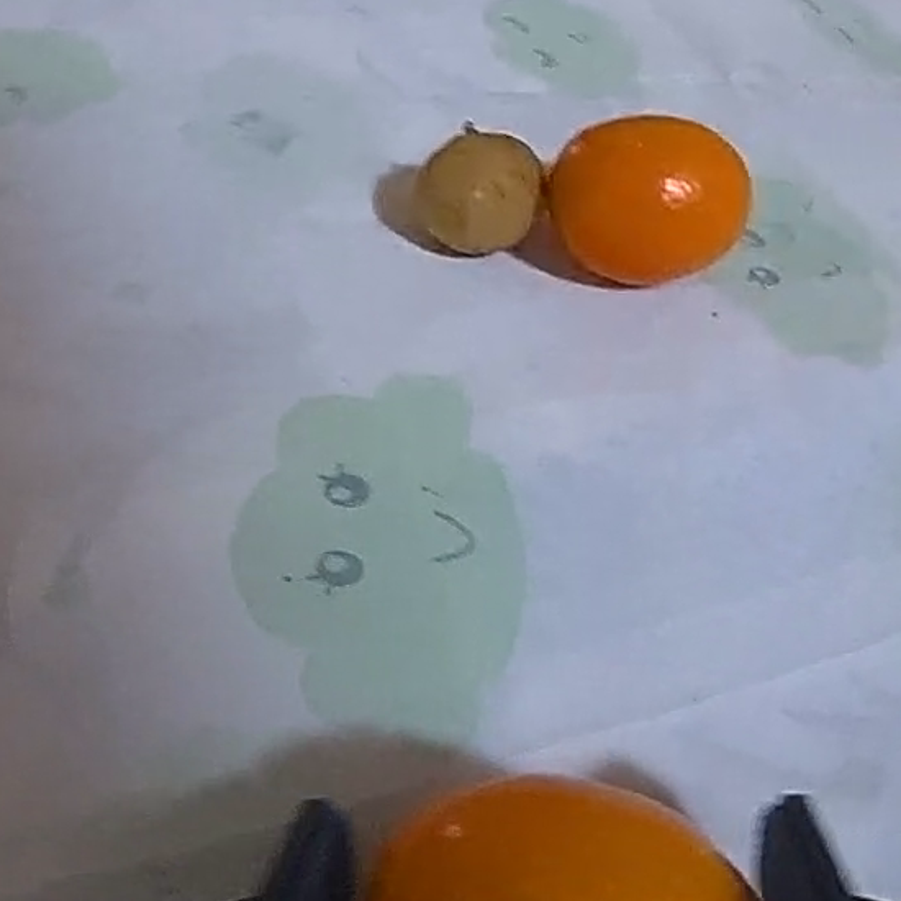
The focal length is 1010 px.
Determine the physical width of the small brown fruit.

A grasp on the small brown fruit requires a jaw opening of about 1 inch.

